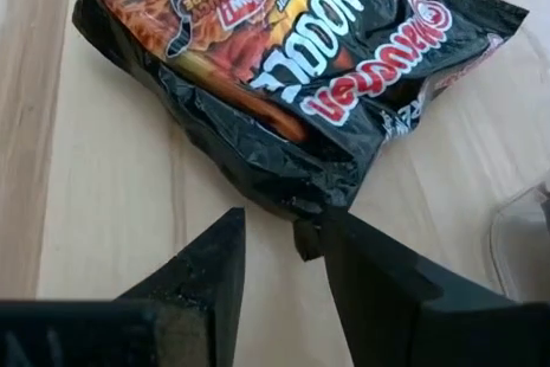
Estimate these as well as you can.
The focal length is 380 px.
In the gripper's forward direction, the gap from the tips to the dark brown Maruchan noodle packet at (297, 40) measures 3.8 centimetres.
